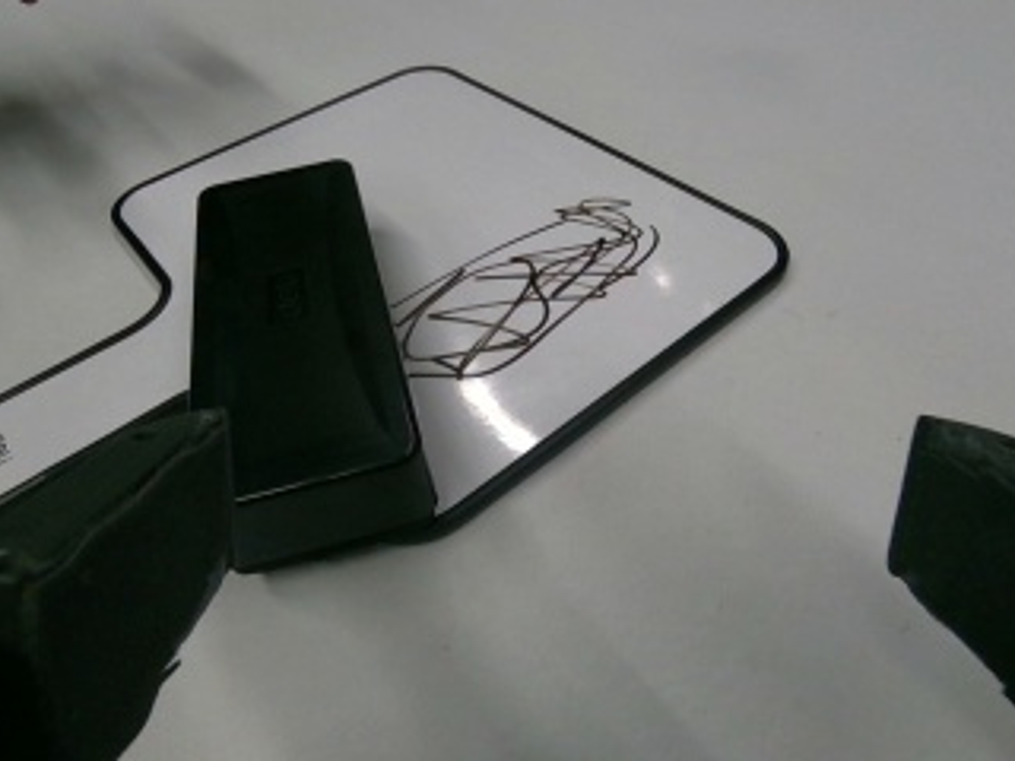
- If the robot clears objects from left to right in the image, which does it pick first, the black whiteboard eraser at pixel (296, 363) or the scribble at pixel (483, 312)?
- The black whiteboard eraser.
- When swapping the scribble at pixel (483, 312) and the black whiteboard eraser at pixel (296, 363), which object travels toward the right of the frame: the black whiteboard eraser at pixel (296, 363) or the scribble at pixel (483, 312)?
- The black whiteboard eraser.
